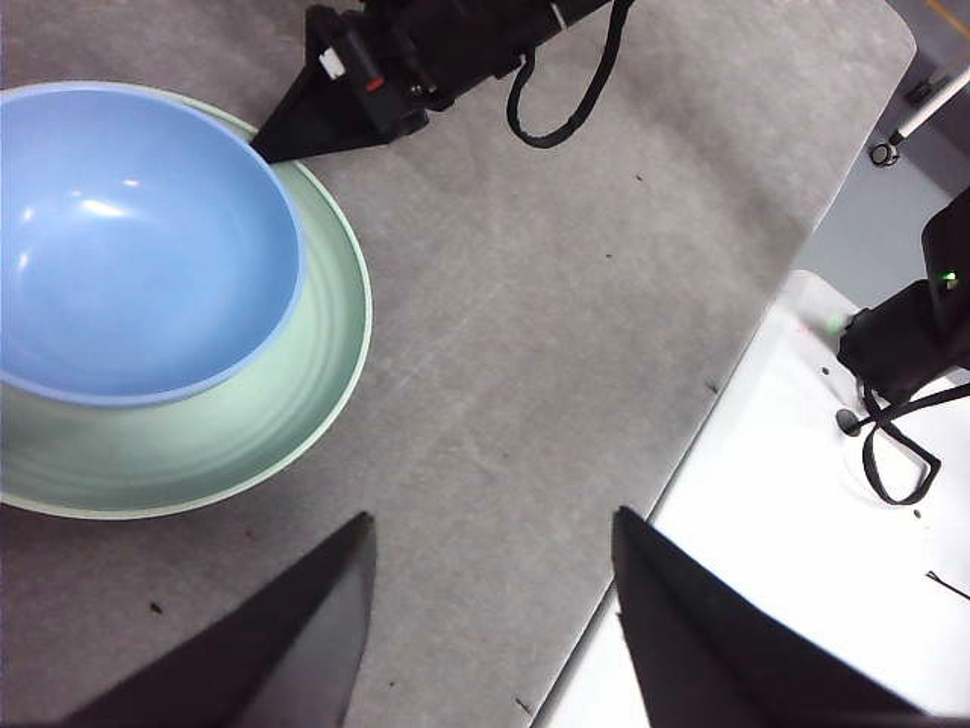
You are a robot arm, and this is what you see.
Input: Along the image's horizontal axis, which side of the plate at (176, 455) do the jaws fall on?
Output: Right.
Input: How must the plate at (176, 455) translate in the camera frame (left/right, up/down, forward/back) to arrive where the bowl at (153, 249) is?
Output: Left 1.6 cm, up 8.8 cm, forward 1.4 cm.
